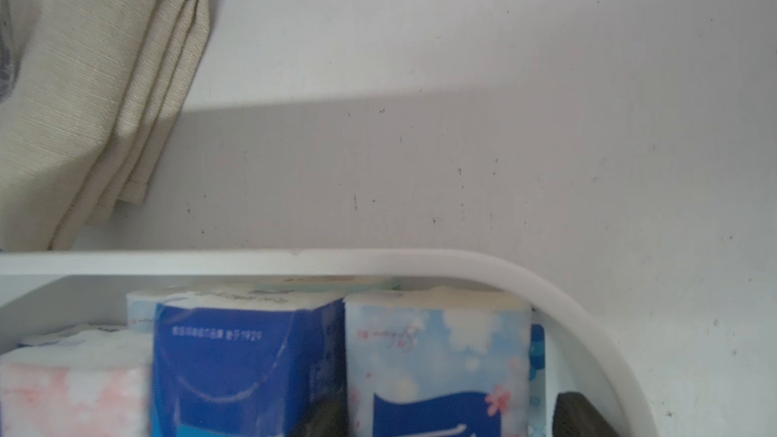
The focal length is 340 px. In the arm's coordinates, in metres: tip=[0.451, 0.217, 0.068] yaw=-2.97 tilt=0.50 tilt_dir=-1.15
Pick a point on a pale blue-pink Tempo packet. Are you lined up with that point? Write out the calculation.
Pale blue-pink Tempo packet: pixel (437, 359)
Going straight down, the gripper lands at: (437, 406)
Gap right in the picture: about 0.003 m
Gap up in the picture: about 0.021 m
Picture right, in the arm's axes = (cos(yaw), sin(yaw)) = (cos(-2.97), sin(-2.97)) = (-0.985, -0.171)
Picture up, in the arm's axes = (-sin(yaw), cos(yaw)) = (0.171, -0.985)
Move = gap right * picture right + gap up * picture up = 0.003 * (-0.985, -0.171) + 0.021 * (0.171, -0.985) = (0.001, -0.021) m
Goal = tip + move = (0.451, 0.217) + (0.001, -0.021) = (0.452, 0.196) m
Length of the move = sqrt(0.001^2 + (-0.021)^2) = 0.021 m
Lined up (within 0.02 m)? 0.021 >= 0.02, so no
